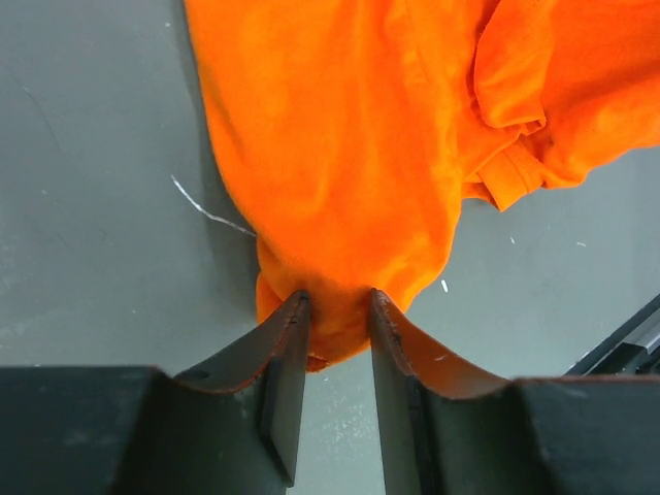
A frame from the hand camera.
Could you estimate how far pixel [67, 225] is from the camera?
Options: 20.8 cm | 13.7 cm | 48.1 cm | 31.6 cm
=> 13.7 cm
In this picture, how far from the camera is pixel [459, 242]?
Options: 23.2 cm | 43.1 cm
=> 23.2 cm
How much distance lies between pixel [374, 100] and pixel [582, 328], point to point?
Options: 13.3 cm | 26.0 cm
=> 26.0 cm
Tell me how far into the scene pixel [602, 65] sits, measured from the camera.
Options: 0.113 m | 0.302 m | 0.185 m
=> 0.185 m
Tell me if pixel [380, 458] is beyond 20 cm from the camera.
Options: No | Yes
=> No
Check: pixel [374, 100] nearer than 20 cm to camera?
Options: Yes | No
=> Yes
